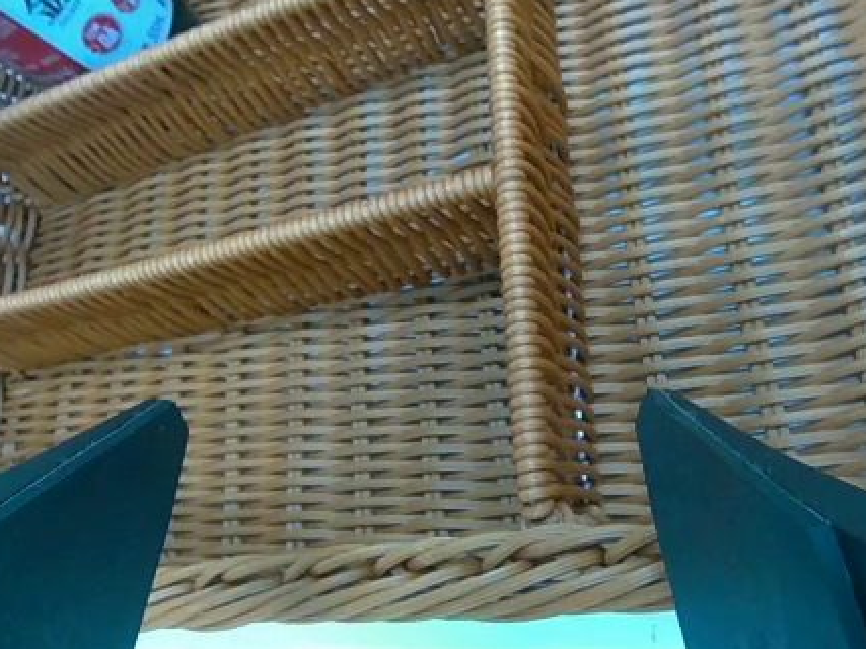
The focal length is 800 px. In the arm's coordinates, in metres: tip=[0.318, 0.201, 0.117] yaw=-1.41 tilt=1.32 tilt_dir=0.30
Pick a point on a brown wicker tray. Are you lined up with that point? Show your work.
Brown wicker tray: pixel (812, 27)
Spot straight below the gripper: (566, 489)
Error right in the image ≈ 0.087 m
Error up in the image ≈ 0.122 m
Image right, in the arm's axes = (cos(yaw), sin(yaw)) = (cos(-1.41), sin(-1.41)) = (0.160, -0.987)
Image up, in the arm's axes = (-sin(yaw), cos(yaw)) = (0.987, 0.160)
Move = error right × image right + error up × image up = 0.087 × (0.160, -0.987) + 0.122 × (0.987, 0.160) = (0.134, -0.066) m
Goal = tip + move = (0.318, 0.201) + (0.134, -0.066) = (0.452, 0.135) m
Distance to move = √(0.134² + (-0.066)²) = 0.149 m
Lined up (within 0.02 m)? 0.149 ≥ 0.02, so no
